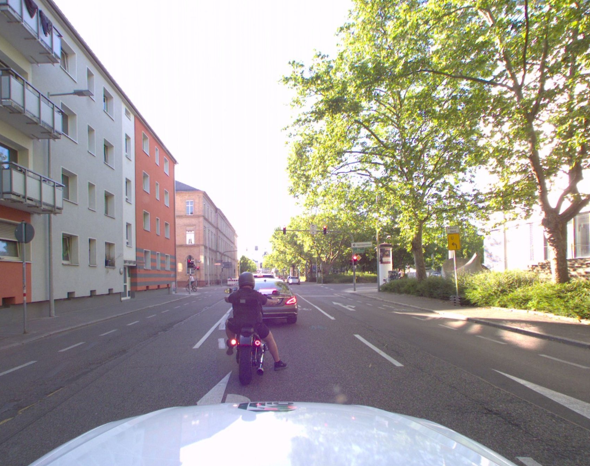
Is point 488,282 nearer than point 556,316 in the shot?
No

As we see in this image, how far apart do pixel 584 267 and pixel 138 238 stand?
25578 millimetres

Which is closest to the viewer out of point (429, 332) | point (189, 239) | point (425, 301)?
point (429, 332)

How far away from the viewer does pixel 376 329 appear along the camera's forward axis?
9.40m

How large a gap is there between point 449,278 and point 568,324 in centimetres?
759

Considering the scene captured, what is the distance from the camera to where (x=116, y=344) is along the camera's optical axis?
738cm

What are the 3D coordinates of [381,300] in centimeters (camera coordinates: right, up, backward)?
(506, -405, -2052)

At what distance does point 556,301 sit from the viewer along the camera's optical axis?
1091cm

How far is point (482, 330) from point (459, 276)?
7226 mm

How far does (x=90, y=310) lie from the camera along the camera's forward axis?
1433 cm

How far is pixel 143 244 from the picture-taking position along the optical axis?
2264cm

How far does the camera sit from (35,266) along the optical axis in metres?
11.5

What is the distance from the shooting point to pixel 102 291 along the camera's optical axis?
647 inches

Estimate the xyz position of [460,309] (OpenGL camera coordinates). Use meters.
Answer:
(6.34, -3.01, -13.63)

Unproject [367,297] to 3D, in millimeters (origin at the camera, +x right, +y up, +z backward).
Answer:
(4827, -4395, -23407)

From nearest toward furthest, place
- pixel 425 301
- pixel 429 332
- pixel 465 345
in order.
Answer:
pixel 465 345, pixel 429 332, pixel 425 301

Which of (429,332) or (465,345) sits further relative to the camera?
(429,332)

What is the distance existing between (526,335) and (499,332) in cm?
57

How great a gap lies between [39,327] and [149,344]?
5.20 m

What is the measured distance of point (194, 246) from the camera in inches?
1870

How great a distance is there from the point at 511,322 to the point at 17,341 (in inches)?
535

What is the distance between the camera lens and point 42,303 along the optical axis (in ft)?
39.3

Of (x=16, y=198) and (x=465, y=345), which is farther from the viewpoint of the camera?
(x=16, y=198)
